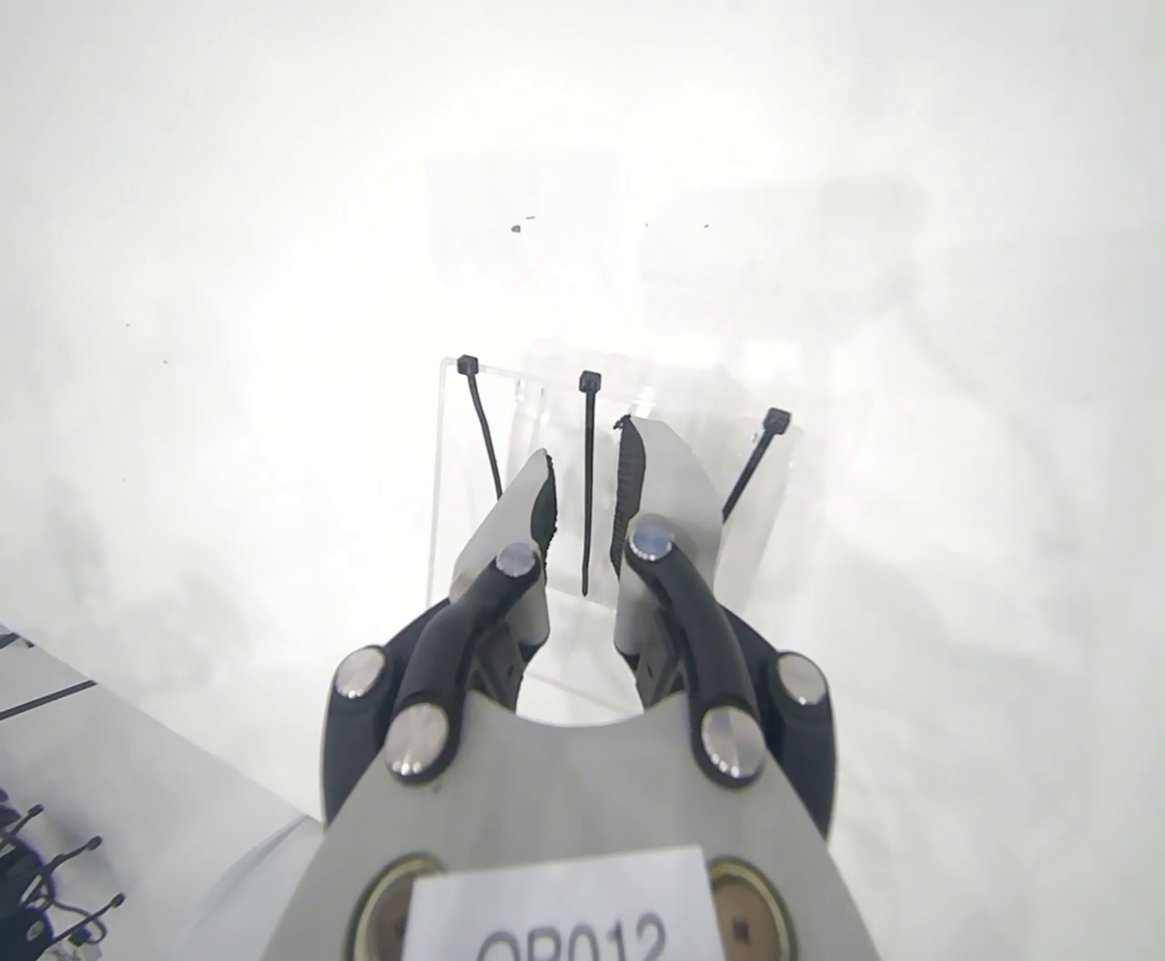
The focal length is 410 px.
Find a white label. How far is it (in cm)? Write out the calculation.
Pixel: (644, 905)
Endpoints: (410, 903), (712, 903)
Span in the image = 712 - 410 = 302 px
Actual span ≈ 3.3 cm
Depth = focal length * actual span / span in the image = 410 * 3.3 / 302 = 4.5 cm
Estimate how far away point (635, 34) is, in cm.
10.6
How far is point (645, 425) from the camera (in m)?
0.116
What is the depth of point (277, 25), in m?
0.135
